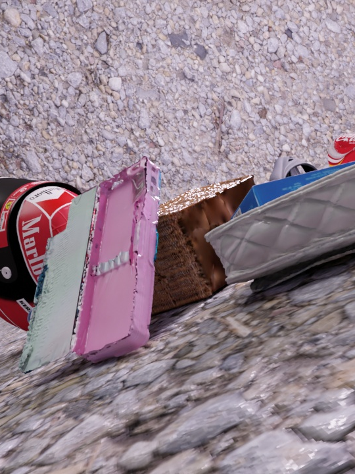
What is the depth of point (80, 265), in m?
0.635
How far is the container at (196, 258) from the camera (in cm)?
75.4
